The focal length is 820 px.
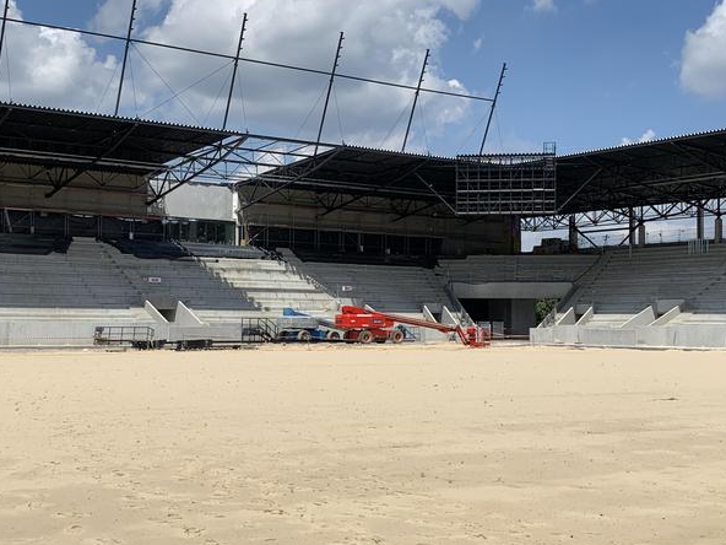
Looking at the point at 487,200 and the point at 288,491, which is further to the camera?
the point at 487,200

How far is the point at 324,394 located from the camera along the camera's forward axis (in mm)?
18986

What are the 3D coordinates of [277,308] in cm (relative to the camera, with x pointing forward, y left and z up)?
(5180, 535, -227)

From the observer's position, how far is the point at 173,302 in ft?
157

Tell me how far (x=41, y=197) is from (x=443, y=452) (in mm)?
45729

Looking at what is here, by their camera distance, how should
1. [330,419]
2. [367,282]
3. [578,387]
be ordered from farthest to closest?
[367,282] → [578,387] → [330,419]

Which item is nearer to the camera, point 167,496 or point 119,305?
point 167,496

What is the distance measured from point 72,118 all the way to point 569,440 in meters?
35.1

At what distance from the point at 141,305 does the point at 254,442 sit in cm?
3592

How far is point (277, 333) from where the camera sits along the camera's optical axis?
46512 mm

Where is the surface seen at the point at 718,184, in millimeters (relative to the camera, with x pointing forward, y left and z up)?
(55333, -23948, 5914)

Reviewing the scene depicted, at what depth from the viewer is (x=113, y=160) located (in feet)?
162

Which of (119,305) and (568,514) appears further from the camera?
(119,305)

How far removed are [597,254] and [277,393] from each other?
50553mm

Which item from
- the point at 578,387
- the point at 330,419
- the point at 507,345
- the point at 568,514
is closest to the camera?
the point at 568,514

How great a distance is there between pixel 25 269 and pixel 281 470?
4078 cm

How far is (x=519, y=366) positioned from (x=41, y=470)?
21511 millimetres

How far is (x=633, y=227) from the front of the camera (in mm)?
63919

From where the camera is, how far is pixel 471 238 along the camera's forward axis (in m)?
69.7

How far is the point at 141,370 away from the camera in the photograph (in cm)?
2575

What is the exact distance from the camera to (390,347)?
4379 cm

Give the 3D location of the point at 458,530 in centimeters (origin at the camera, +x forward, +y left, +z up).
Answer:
(761, -88, -239)

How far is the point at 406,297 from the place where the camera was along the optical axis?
58809 millimetres
